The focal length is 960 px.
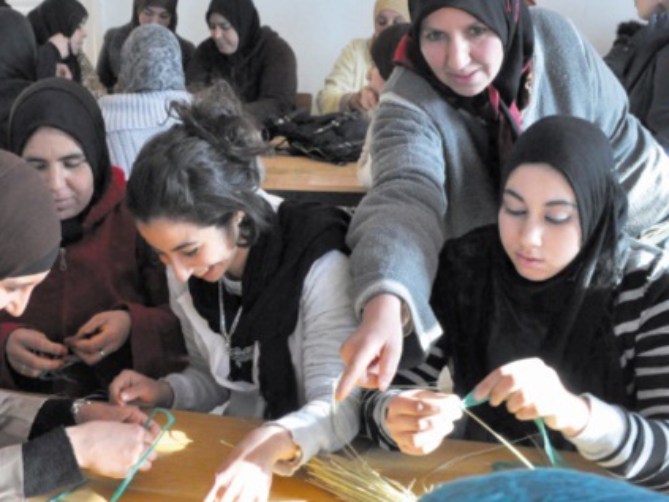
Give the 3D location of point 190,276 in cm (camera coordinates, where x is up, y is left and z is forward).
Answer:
(-5, 31, 206)

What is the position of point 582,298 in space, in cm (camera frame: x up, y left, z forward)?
(-9, -47, 183)

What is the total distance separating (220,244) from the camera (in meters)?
1.91

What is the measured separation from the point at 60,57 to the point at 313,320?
4.23 m

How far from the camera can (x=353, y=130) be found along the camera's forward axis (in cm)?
436

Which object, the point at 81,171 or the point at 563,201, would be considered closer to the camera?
the point at 563,201

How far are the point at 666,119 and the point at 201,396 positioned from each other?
1.88 m

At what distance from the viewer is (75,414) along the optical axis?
1.86 meters

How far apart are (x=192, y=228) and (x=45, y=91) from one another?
0.89 meters

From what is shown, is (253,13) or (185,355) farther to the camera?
(253,13)

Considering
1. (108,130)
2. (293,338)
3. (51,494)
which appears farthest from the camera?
(108,130)

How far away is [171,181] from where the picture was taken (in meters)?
1.83

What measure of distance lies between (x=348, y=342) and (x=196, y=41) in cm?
612

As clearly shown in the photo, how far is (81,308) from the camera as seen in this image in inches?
94.9

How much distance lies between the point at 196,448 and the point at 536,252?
0.73 meters

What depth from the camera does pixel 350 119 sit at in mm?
4467

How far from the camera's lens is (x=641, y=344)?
1.81 metres

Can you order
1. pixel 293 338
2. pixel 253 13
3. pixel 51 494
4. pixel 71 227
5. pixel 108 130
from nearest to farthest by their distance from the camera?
pixel 51 494 → pixel 293 338 → pixel 71 227 → pixel 108 130 → pixel 253 13

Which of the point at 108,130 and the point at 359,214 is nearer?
the point at 359,214

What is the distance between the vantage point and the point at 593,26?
21.3ft

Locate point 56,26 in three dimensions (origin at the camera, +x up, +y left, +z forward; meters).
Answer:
(1.34, 1.66, 5.66)

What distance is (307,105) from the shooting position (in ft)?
20.5

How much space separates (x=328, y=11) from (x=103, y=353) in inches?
204
